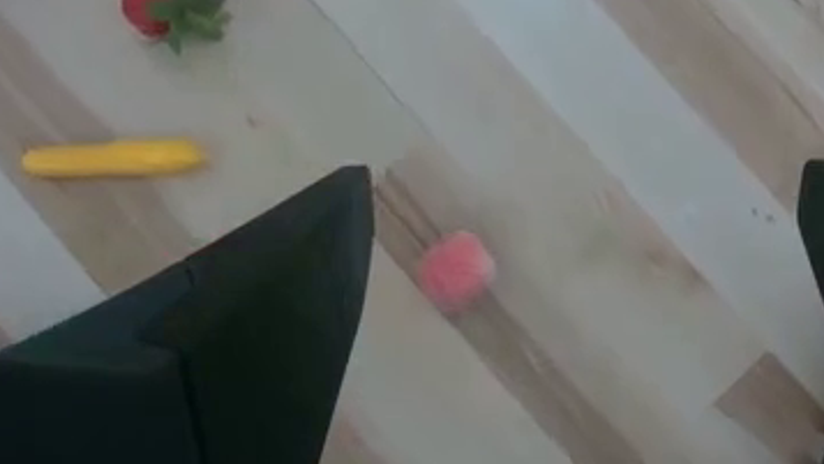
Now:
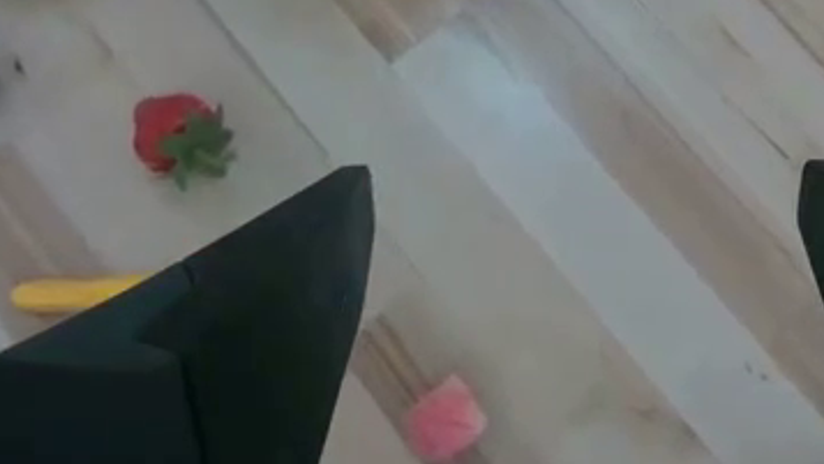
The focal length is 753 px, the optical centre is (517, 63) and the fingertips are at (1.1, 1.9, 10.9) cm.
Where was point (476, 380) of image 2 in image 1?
[485, 228]
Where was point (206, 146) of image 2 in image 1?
[198, 8]
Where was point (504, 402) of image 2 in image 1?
[513, 246]
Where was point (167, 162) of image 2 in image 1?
[159, 26]
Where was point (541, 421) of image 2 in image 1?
[549, 263]
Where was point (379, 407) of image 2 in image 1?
[393, 259]
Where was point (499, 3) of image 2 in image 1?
out of view
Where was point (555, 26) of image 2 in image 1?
out of view
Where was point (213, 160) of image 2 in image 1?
[207, 22]
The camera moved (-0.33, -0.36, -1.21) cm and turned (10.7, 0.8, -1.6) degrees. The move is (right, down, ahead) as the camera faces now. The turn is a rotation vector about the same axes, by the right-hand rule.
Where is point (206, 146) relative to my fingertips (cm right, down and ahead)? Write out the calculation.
Match in image 1: (198, 8)
Lens distortion: small
Corrected for the turn = (198, 8) rotated by (-10.7, -0.8, 1.6) degrees = (184, 140)
Parallax in x = 184 - 206 = -22 px
Pixels from centre = 184 - 517 = -333 px
Depth = (focal length · move right - pixels from centre · move ahead) / parallax = (753 · (-0.33) - (-333) · (-1.21)) / (-22) = (-248.49 - 402.93) / (-22) = -651.42 / (-22) = 29.6 cm
Right of the camera = (x - centre x) · depth / focal length = (206 - 517) · 29.6 / 753 = -12.2 cm
Down from the camera = (y - centre y) · depth / focal length = (146 - 63) · 29.6 / 753 = 3.3 cm
From the fingertips = (right, down, depth) - fingertips = (-12.2, 3.3, 29.6) - (1.1, 1.9, 10.9) = (-13.3, 1.4, 18.7) cm
Is that point where the fingertips would close? no
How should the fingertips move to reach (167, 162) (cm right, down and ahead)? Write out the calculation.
Match in image 1: (159, 26)
Lens distortion: small
Corrected for the turn = (159, 26) rotated by (-10.7, -0.8, 1.6) degrees = (143, 157)
Parallax in x = 143 - 167 = -24 px
Pixels from centre = 143 - 517 = -374 px
Depth = (focal length · move right - pixels from centre · move ahead) / parallax = (753 · (-0.33) - (-374) · (-1.21)) / (-24) = (-248.49 - 452.54) / (-24) = -701.03 / (-24) = 29.2 cm
Right of the camera = (x - centre x) · depth / focal length = (167 - 517) · 29.2 / 753 = -13.6 cm
Down from the camera = (y - centre y) · depth / focal length = (162 - 63) · 29.2 / 753 = 3.8 cm
From the fingertips = (right, down, depth) - fingertips = (-13.6, 3.8, 29.2) - (1.1, 1.9, 10.9) = (-14.7, 1.9, 18.3) cm
Is that point where the fingertips would close? no
